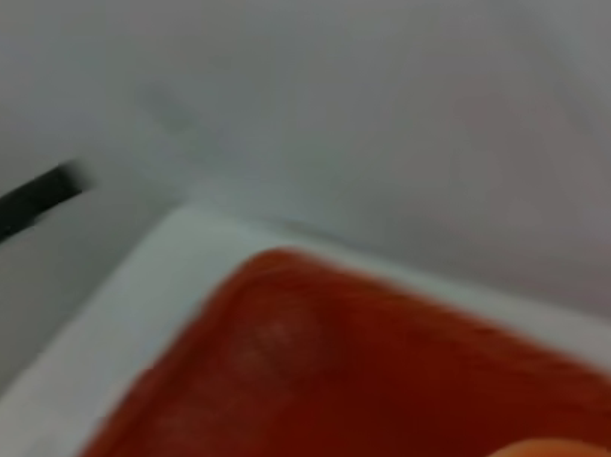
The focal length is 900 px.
What depth would a depth sensor at the camera report for pixel 49,347? In cm, please. Round it. Answer: 79 cm
The orange basket at 342,427 from pixel 49,347, distance? In cm, please. Round it. Answer: 36 cm
Need depth of the orange basket at 342,427 from the camera. In cm, please. Round it. Answer: 53 cm
What depth would a depth sensor at the camera report for pixel 324,279? In cm, please. Round it. Answer: 51 cm
In the actual world, pixel 313,308 is how far from pixel 324,279? In cm, please. Round it. Answer: 3 cm
